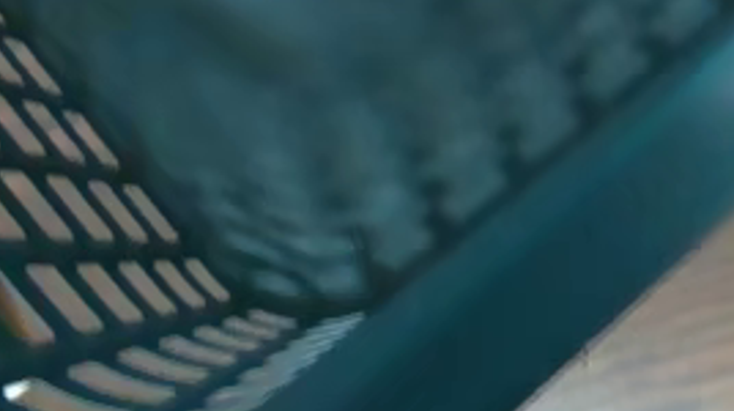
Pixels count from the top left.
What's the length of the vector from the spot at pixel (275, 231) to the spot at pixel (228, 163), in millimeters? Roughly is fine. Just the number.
33
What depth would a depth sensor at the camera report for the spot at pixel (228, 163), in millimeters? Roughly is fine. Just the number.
361
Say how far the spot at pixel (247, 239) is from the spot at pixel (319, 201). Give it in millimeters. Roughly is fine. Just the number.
31
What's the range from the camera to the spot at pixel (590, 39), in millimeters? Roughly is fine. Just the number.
345
